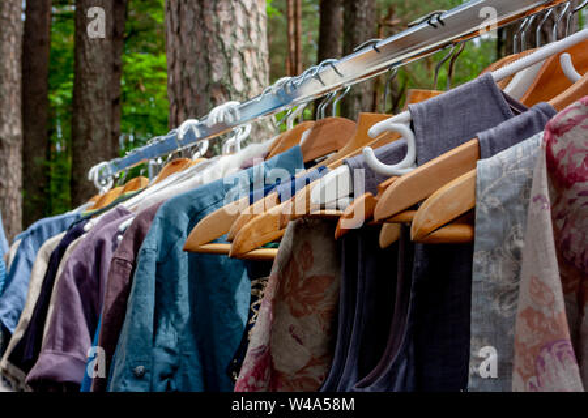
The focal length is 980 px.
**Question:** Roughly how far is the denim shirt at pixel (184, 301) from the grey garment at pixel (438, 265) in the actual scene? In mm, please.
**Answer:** 672 mm

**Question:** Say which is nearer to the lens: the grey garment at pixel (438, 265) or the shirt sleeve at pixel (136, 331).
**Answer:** the grey garment

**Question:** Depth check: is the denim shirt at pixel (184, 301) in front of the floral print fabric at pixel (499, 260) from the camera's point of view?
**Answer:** nope

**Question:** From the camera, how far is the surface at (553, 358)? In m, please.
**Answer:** 1.249 m

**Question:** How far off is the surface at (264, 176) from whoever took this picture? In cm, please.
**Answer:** 205.5 cm

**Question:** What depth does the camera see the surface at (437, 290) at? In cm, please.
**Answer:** 149.4 cm

